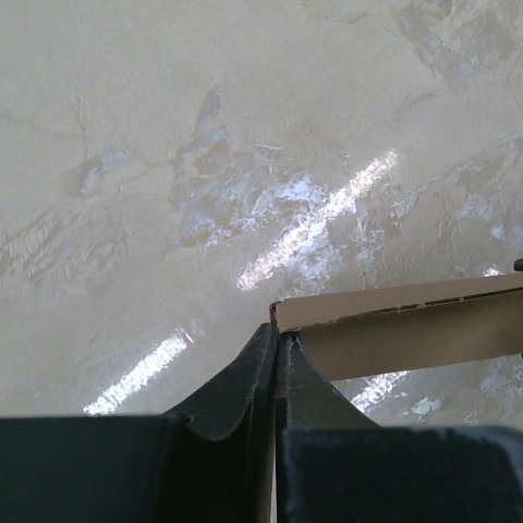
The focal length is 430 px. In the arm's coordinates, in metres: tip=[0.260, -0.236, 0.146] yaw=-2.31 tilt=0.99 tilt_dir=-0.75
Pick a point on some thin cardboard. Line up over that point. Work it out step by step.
Thin cardboard: pixel (363, 332)
Spot straight below the gripper: (284, 332)
Gap right in the picture ≈ 0.029 m
Gap up in the picture ≈ 0.001 m
Picture right, in the arm's axes = (cos(yaw), sin(yaw)) = (cos(-2.31), sin(-2.31)) = (-0.674, -0.739)
Picture up, in the arm's axes = (-sin(yaw), cos(yaw)) = (0.739, -0.674)
Move = gap right × picture right + gap up × picture up = 0.029 × (-0.674, -0.739) + 0.001 × (0.739, -0.674) = (-0.019, -0.022) m
New position = tip + move = (0.260, -0.236) + (-0.019, -0.022) = (0.241, -0.258) m
Distance to move = √((-0.019)² + (-0.022)²) = 0.029 m
Lined up to begin with (within 0.02 m)? 0.029 ≥ 0.02, so no
